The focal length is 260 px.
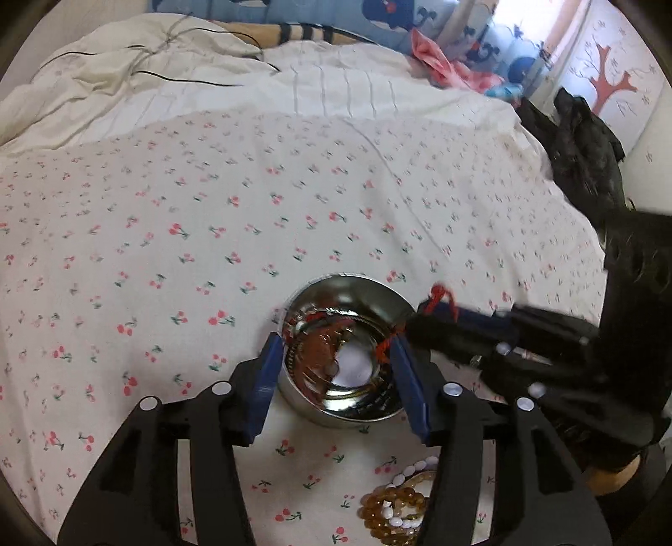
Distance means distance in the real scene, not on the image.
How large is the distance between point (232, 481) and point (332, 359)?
0.131 meters

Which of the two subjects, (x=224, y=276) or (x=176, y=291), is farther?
(x=224, y=276)

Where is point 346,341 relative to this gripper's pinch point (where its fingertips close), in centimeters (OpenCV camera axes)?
(0.9, 1.5, 5.4)

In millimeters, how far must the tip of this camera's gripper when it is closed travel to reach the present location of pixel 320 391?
52

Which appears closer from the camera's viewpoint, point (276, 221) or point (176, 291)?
point (176, 291)

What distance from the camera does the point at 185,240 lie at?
0.629ft

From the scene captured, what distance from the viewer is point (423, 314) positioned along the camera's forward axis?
12.0cm

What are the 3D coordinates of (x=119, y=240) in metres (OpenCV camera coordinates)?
(-0.194, -0.030, 0.172)

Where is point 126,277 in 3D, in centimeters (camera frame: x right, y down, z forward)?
(-16.3, 0.3, 15.6)

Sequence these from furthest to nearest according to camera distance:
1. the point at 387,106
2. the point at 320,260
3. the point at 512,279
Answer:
the point at 387,106
the point at 512,279
the point at 320,260

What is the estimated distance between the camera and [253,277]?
0.668 ft

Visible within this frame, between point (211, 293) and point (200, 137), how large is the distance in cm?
24.2

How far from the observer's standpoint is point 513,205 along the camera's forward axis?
374 millimetres

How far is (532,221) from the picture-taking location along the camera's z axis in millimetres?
364

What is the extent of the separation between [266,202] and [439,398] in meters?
0.233

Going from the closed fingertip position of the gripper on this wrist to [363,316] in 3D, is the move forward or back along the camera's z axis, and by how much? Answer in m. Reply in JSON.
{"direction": "forward", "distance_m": 0.059}

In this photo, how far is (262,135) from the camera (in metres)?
0.309

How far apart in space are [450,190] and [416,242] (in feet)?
0.497

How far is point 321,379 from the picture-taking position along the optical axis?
16.2cm

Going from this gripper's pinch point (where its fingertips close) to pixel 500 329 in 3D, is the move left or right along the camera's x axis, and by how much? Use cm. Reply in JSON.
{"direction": "right", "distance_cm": 8.3}

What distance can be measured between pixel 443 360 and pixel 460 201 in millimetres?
241

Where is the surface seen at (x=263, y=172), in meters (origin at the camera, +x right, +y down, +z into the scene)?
(-0.079, -0.114, 0.270)

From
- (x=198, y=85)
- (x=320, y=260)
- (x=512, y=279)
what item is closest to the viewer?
(x=320, y=260)

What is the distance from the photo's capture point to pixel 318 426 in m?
0.152

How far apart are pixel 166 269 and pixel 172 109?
13.33 inches

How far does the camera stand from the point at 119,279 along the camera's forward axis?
15.3 centimetres

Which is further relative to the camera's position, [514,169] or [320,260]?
[514,169]
